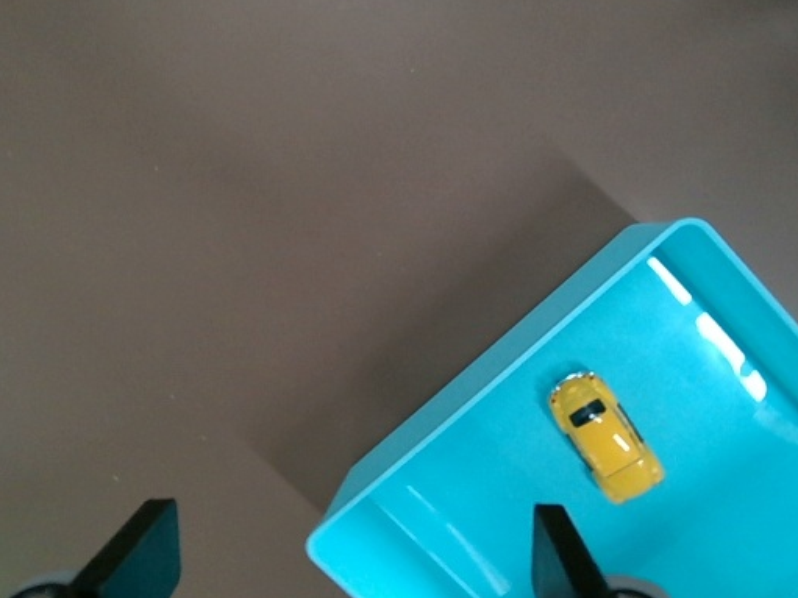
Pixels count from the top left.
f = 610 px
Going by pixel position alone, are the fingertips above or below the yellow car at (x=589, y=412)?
below

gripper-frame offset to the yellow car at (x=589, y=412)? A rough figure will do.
right 15 cm, then down 5 cm, then forward 26 cm

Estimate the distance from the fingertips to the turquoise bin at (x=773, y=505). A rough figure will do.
approximately 41 cm

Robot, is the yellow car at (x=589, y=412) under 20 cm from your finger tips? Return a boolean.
false

